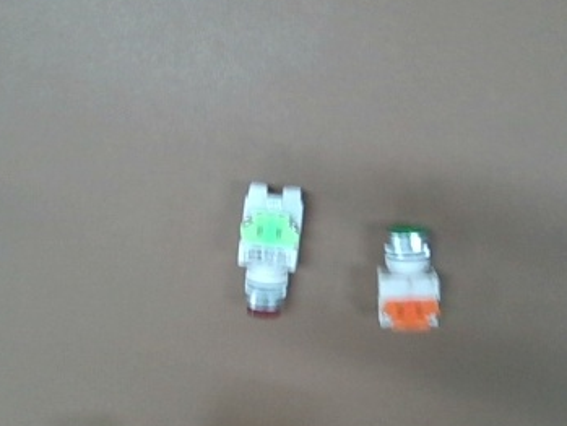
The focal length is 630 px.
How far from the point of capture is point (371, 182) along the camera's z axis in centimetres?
41.2

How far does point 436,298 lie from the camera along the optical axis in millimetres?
390

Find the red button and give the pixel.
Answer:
[265,246]

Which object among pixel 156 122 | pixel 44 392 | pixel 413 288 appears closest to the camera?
pixel 413 288

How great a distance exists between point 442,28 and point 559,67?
0.077 m

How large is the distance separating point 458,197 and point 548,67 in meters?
0.097

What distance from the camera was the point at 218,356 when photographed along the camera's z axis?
43.9cm

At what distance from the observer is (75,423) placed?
45.5 cm

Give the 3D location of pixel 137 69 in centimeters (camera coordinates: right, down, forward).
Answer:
(-9.4, -9.3, 41.4)

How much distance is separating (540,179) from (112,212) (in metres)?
0.283

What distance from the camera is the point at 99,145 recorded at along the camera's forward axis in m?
0.424

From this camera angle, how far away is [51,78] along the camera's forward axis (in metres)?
0.420

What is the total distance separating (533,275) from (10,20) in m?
0.381

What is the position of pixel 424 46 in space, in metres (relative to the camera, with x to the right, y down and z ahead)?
(0.089, -0.104, 0.397)

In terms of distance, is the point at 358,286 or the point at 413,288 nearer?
the point at 413,288

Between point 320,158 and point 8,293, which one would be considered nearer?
point 320,158

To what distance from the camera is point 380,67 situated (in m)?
0.401

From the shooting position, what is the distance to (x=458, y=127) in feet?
1.319
